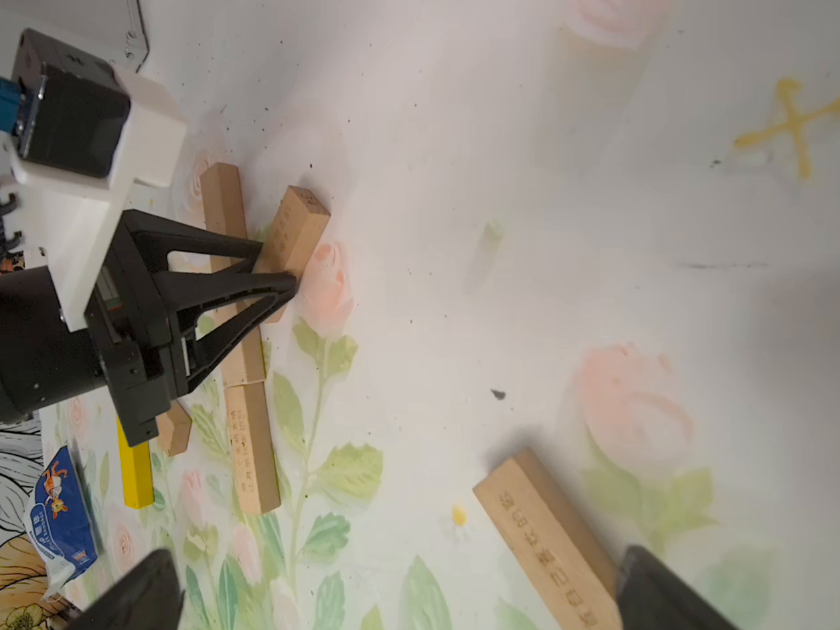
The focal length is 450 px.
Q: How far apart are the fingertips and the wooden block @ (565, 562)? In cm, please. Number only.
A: 9.3
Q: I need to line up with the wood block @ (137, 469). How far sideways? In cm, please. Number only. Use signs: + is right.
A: -23.5
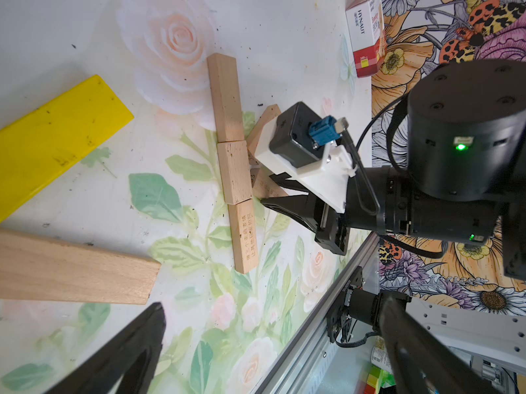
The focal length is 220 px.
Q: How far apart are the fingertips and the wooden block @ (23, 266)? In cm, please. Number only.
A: 13.4
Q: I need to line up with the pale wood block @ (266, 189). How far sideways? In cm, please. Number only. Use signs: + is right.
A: -1.1
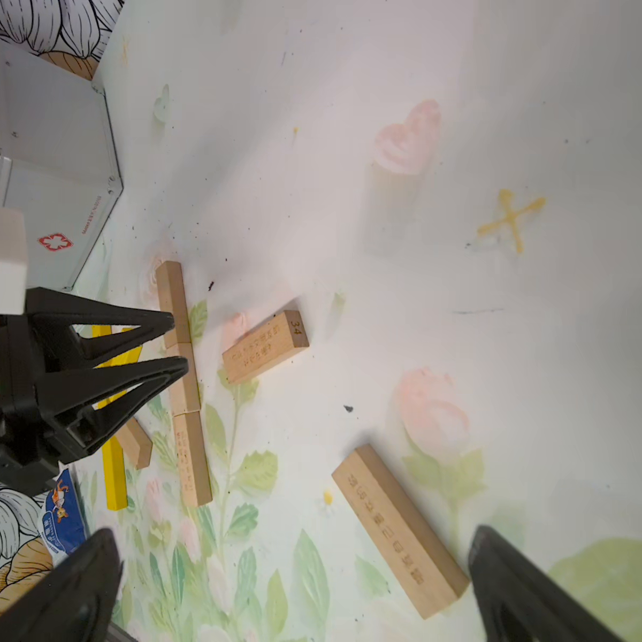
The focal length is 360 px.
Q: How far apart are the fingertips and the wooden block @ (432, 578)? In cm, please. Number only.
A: 11.2
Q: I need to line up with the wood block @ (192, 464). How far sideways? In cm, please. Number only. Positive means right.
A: -8.9
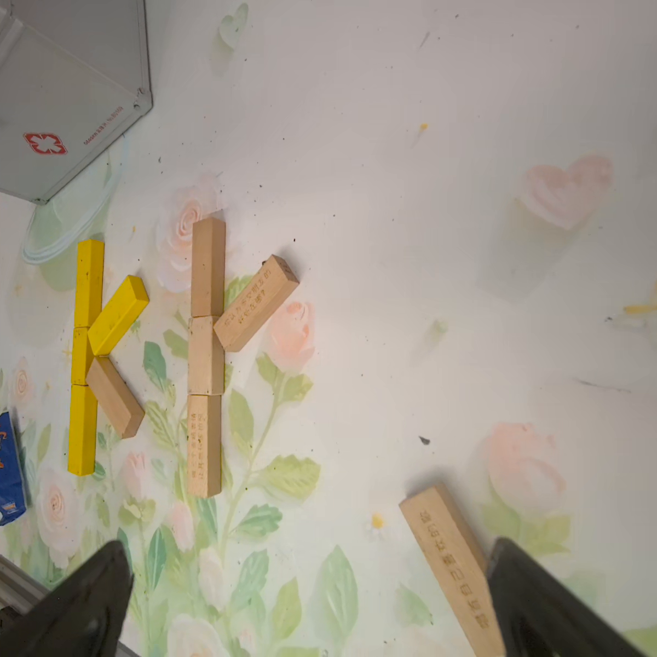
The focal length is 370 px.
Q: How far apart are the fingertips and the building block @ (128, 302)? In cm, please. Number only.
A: 33.0
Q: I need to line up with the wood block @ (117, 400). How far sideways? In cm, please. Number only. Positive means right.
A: -18.9
